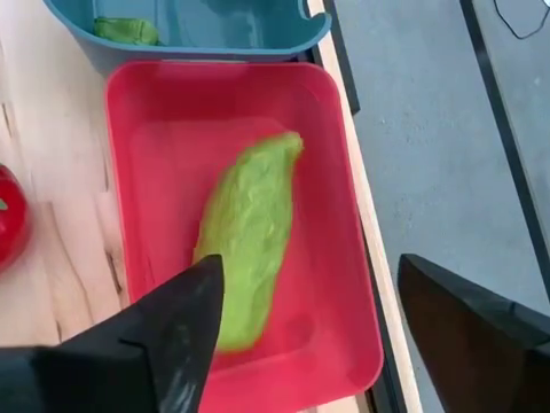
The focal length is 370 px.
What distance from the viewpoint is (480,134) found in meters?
1.438

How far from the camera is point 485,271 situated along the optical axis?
4.402ft

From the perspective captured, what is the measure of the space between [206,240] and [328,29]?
0.134 metres

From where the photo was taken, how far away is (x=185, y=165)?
24.9 centimetres

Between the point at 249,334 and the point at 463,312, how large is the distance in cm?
15.2

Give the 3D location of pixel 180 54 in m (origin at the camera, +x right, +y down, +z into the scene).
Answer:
(-0.045, -0.073, 0.179)

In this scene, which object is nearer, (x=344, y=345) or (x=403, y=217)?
(x=344, y=345)

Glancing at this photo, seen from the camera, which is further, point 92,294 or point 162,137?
point 162,137

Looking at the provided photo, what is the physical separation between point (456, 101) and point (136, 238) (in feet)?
4.911

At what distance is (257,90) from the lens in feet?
0.759

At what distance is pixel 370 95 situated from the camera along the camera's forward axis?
130.2cm

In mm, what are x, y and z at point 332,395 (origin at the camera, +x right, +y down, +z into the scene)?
(30, 98, 191)

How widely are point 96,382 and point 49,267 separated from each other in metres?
0.203

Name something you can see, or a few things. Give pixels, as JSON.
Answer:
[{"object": "red basket", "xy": [135, 172]}]

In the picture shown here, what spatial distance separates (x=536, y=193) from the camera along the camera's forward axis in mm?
1486

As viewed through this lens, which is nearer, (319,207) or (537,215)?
(319,207)

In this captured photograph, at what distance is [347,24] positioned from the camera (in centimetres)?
131.7

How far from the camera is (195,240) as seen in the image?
24.4cm
